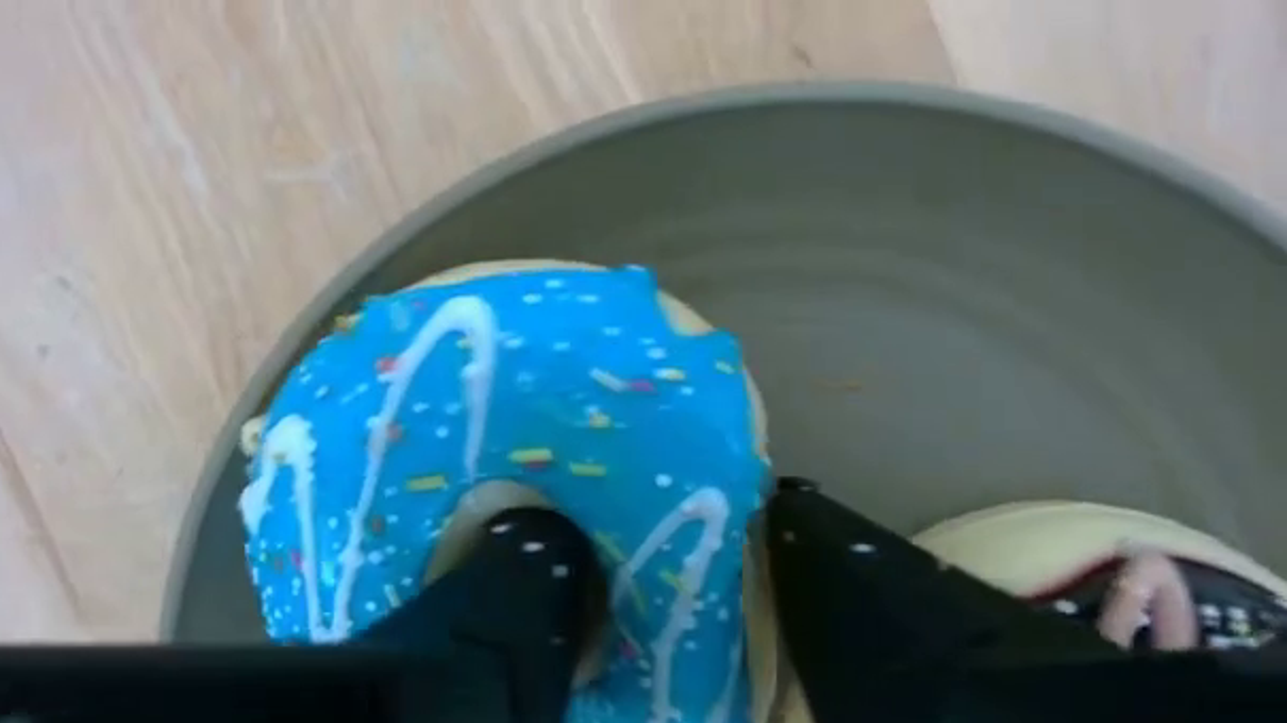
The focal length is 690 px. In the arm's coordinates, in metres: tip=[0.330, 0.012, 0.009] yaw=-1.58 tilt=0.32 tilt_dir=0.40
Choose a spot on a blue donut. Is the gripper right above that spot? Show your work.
Blue donut: at (517, 375)
Spot straight below the gripper: (675, 502)
Gap right in the image ≈ -0.020 m
Gap up in the image ≈ 0.021 m
Image right, in the arm's axes = (cos(yaw), sin(yaw)) = (cos(-1.58), sin(-1.58)) = (-0.009, -1.000)
Image up, in the arm's axes = (-sin(yaw), cos(yaw)) = (1.000, -0.009)
Move = gap right × image right + gap up × image up = -0.020 × (-0.009, -1.000) + 0.021 × (1.000, -0.009) = (0.021, 0.020) m
New position = tip + move = (0.330, 0.012) + (0.021, 0.020) = (0.351, 0.032) m
Length of the move = √(0.021² + 0.020²) = 0.029 m
Lined up (within 0.02 m)? 0.029 ≥ 0.02, so no
